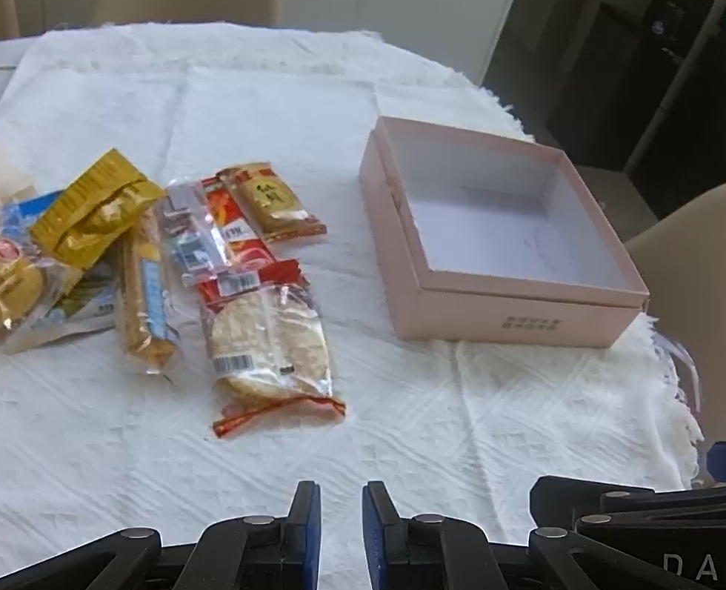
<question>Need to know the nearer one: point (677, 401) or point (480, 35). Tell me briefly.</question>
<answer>Point (677, 401).</answer>
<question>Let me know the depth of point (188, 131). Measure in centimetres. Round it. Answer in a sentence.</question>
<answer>That's 52 centimeters.</answer>
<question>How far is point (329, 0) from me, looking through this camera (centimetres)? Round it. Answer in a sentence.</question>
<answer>It's 132 centimeters away.</answer>
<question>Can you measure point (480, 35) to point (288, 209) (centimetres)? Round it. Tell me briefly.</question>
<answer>Just about 129 centimeters.</answer>
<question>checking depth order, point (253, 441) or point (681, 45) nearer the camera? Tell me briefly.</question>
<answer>point (253, 441)</answer>
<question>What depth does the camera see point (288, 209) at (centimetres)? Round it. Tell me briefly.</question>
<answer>Somewhere near 44 centimeters.</answer>
